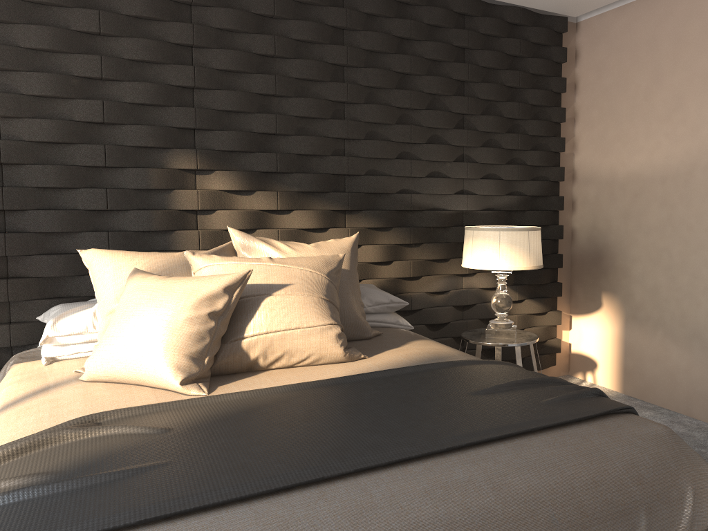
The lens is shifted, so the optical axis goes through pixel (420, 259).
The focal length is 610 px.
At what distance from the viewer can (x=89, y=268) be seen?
243 cm

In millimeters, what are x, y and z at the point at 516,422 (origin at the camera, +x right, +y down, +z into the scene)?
(265, 450, 1682)

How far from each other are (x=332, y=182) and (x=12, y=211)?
150cm

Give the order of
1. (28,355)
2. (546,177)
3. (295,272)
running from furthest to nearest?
1. (546,177)
2. (28,355)
3. (295,272)

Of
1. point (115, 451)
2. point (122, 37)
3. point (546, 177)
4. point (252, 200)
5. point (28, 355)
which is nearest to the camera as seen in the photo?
point (115, 451)

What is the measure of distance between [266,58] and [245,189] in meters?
0.69

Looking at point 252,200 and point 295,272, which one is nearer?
point 295,272

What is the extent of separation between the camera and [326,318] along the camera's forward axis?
227cm

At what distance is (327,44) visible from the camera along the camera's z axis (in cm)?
329

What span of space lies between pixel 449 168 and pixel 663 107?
132cm

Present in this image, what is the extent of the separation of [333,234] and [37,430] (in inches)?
74.7

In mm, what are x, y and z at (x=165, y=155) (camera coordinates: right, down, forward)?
(-1234, -501, 2942)

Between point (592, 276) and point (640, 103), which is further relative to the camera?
point (592, 276)

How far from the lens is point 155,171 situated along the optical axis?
9.49ft

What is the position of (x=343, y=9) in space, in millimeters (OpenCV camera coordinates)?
(-420, -1358, 3301)

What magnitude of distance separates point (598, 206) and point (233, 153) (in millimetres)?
2395

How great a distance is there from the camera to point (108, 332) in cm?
203

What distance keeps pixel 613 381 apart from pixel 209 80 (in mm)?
3067

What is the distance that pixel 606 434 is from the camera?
1.71m

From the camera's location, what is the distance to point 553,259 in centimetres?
419

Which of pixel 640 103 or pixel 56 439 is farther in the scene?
pixel 640 103

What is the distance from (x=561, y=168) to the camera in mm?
4151

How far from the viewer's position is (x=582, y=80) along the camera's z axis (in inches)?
166
